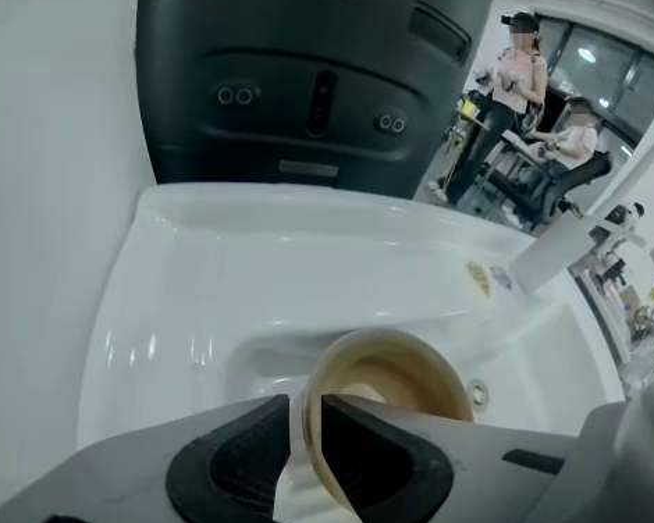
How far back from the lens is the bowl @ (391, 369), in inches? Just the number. 5.2
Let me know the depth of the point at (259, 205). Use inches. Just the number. 5.9
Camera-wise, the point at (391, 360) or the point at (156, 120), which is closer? point at (391, 360)
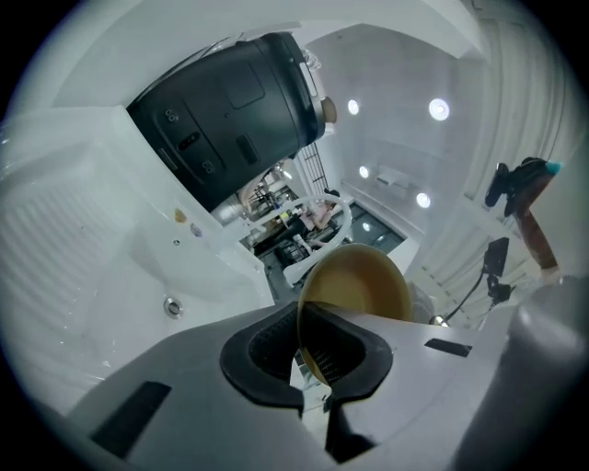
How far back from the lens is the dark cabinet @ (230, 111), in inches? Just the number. 14.0
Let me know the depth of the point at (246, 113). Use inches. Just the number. 14.9
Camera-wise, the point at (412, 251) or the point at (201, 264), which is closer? point at (201, 264)
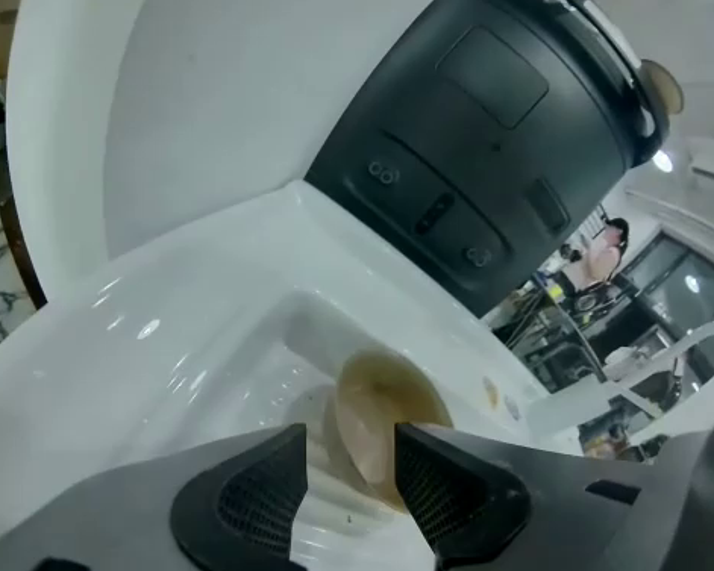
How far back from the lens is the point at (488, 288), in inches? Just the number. 17.4
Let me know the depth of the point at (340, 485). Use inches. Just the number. 4.5
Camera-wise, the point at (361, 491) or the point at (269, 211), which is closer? point at (361, 491)
